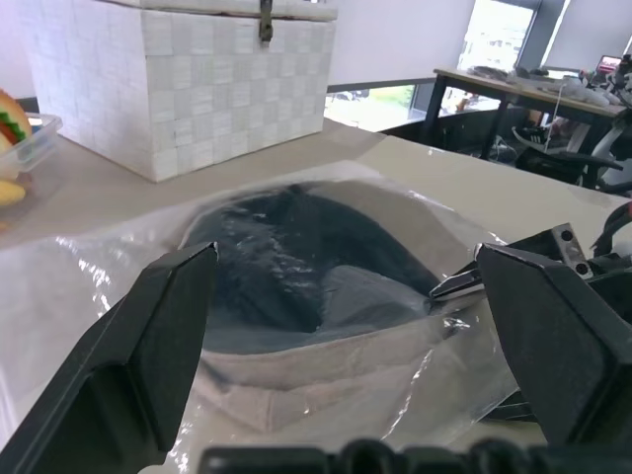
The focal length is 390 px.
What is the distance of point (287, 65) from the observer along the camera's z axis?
0.452 m

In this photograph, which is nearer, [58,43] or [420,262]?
[420,262]

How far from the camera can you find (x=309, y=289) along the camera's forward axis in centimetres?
19.7

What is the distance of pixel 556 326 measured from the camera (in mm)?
71

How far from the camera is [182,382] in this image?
0.249ft

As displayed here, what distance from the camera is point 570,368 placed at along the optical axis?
0.067m

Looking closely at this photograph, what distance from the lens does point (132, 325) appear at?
0.211 ft

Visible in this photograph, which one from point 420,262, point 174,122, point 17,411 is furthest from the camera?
point 174,122

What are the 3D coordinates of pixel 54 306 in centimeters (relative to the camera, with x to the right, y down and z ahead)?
(-13.5, 3.5, 19.8)

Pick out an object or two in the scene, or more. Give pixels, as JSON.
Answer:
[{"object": "bagged cap", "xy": [295, 267]}]

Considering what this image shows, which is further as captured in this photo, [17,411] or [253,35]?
[253,35]

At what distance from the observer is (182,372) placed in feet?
0.249

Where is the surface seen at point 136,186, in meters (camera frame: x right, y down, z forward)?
(-0.158, -0.047, 0.341)

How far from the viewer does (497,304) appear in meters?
0.094

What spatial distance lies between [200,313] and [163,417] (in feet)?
0.082

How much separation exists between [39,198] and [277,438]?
0.272 metres

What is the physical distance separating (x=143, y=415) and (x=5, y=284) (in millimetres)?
197
